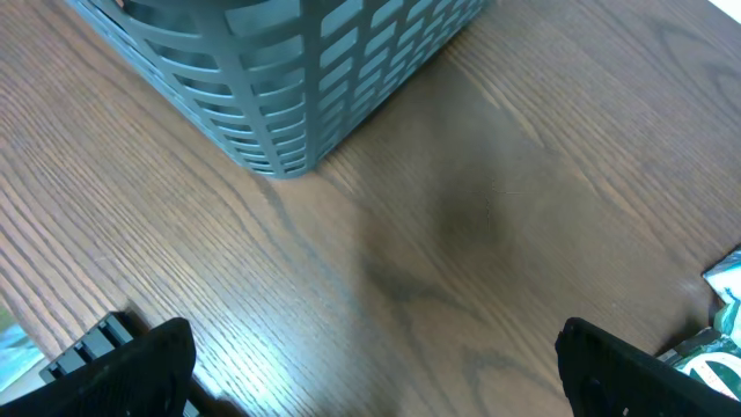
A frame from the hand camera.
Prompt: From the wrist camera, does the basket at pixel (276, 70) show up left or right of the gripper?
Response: left

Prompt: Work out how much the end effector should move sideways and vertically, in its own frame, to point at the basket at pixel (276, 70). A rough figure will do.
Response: 0.04m left, then 0.06m up

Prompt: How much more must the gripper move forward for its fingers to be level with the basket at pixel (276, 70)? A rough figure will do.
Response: 0.10m

